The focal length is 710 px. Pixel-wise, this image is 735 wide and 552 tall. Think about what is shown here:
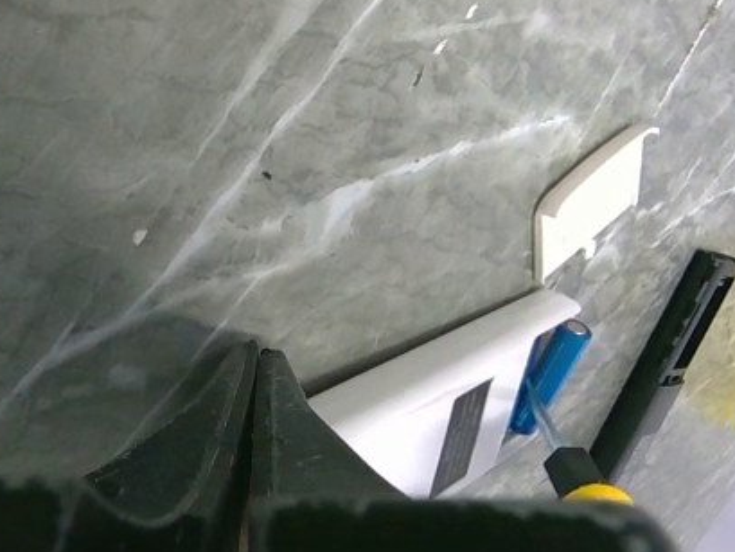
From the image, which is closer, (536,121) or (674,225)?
(536,121)

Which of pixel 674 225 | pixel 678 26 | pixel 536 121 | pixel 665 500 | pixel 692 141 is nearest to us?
pixel 536 121

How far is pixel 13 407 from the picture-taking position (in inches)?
4.53

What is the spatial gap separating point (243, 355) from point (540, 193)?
0.109m

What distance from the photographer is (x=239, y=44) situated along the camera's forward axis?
11.5 cm

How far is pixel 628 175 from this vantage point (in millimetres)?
230

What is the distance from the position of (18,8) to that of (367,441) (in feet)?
0.394

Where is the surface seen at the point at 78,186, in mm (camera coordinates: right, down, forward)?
(-45, -14, 106)

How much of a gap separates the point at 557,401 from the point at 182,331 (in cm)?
19.4

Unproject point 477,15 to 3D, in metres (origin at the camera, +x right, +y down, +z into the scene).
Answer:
(0.023, -0.056, 0.153)

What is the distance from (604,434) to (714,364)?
130 mm

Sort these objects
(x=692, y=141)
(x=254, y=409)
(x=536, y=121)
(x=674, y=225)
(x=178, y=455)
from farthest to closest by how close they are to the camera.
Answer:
(x=674, y=225)
(x=692, y=141)
(x=536, y=121)
(x=254, y=409)
(x=178, y=455)

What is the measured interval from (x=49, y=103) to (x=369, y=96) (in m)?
0.065

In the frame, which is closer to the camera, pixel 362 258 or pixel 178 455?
pixel 178 455

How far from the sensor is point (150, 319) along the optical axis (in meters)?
0.127

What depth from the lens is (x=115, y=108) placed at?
10.5 centimetres

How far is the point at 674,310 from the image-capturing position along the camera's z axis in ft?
1.060

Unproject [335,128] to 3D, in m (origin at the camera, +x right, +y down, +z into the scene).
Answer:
(-0.007, -0.029, 0.139)

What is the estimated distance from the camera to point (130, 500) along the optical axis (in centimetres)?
6.9

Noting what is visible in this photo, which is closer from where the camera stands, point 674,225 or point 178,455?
point 178,455

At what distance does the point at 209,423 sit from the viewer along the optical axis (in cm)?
9.8

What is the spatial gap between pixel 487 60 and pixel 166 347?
0.314ft

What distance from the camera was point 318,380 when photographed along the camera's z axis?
0.173m
